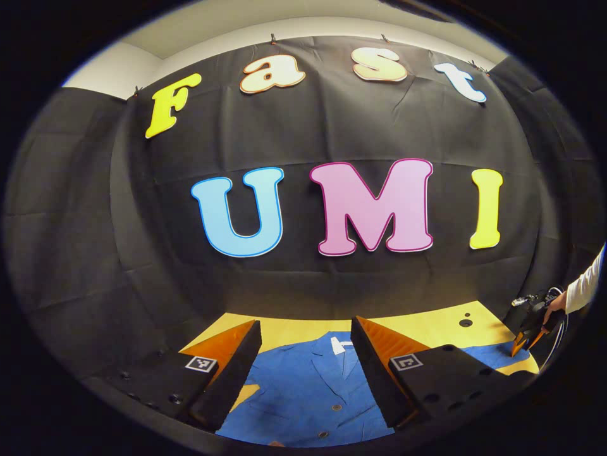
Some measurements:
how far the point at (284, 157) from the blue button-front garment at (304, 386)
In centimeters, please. About 69.7 cm
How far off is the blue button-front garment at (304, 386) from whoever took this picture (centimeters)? About 36.1 cm
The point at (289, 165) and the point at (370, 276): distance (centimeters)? About 44.7 cm
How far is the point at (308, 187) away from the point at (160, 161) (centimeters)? About 60.6 cm
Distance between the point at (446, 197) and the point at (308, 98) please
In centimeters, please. About 50.8 cm
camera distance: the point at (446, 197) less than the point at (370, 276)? Yep
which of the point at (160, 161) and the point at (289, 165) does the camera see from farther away The point at (160, 161)
